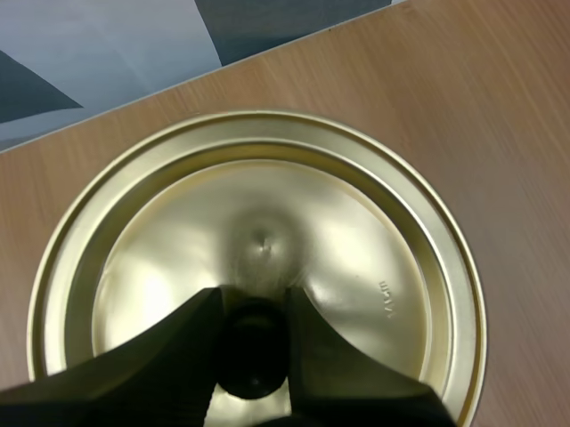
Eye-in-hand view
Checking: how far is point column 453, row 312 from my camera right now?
14.3 cm.
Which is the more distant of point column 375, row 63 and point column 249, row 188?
Point column 375, row 63.
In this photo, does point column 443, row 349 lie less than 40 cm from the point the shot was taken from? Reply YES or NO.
YES.
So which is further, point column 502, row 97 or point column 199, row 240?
Point column 502, row 97.
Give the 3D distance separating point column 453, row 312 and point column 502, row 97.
25.4 cm.
